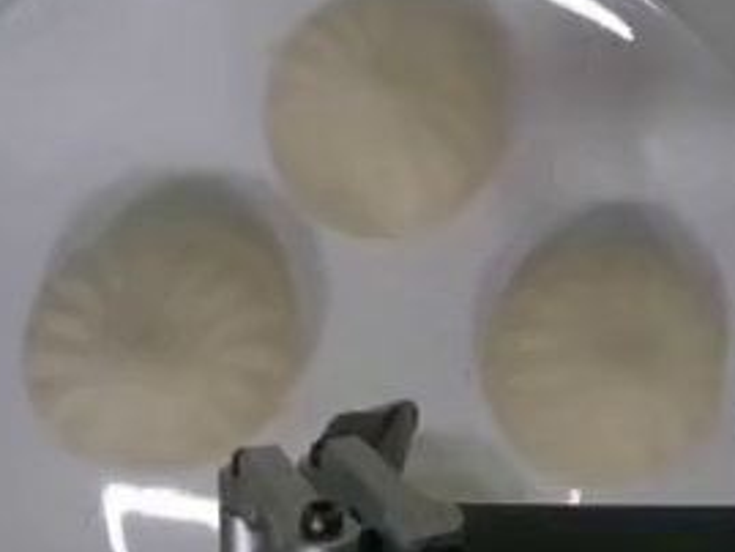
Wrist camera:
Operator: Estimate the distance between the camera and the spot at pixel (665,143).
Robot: 289 mm
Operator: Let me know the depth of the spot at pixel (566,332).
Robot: 295 mm
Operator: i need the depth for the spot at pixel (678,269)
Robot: 290 mm
